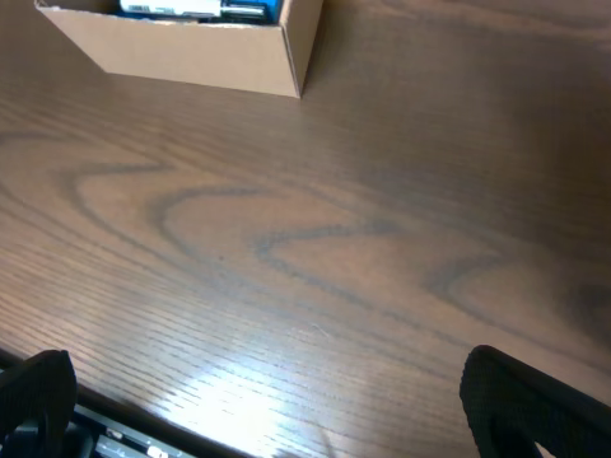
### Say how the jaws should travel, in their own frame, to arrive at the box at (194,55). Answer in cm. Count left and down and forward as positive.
5.5, -6.0, 27.1

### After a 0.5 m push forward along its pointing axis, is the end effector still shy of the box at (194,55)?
Nope

